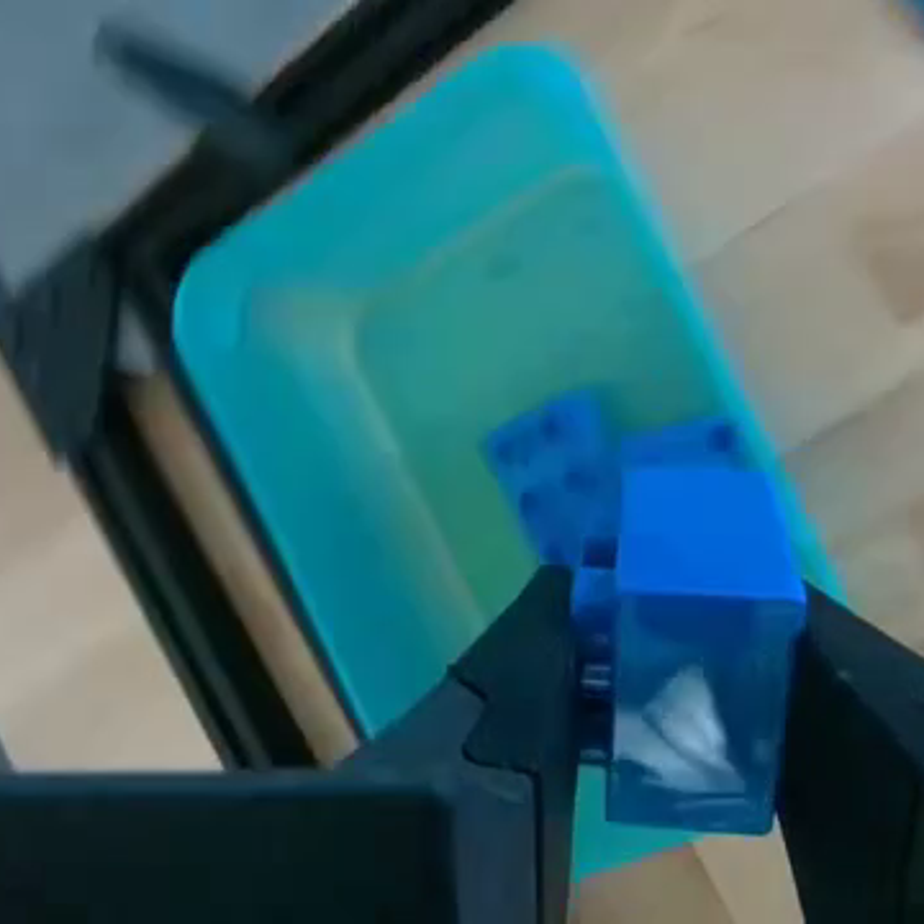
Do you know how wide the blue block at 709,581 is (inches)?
0.7 in.

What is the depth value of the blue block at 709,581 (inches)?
3.3 in.

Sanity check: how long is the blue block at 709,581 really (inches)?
1.7 in.

